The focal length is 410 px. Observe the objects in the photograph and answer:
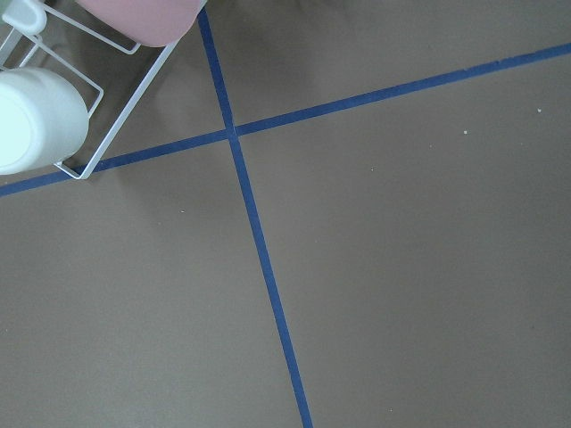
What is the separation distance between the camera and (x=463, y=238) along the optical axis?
1.345ft

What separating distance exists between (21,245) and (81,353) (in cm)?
12.4

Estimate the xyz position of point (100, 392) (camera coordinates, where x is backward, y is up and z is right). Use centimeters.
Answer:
(-42.5, -18.1, -19.1)

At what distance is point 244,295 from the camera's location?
41.6 centimetres

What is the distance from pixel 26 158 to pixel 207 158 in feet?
0.553

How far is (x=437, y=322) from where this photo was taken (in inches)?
16.45

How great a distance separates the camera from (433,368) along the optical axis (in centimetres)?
42.2

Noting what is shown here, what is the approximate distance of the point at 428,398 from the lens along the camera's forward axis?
1.394ft

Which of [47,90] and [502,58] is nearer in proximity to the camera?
[47,90]

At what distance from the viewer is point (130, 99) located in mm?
391

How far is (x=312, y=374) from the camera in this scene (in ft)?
1.388

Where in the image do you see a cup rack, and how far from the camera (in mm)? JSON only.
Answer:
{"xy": [127, 112], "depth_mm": 396}

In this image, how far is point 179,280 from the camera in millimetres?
415

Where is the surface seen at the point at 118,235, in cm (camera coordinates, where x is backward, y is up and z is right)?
(-41.1, -1.9, -16.6)

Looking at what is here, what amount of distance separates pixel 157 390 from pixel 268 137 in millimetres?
281

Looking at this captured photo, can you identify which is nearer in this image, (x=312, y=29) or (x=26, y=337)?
(x=312, y=29)

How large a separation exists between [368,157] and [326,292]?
0.140m
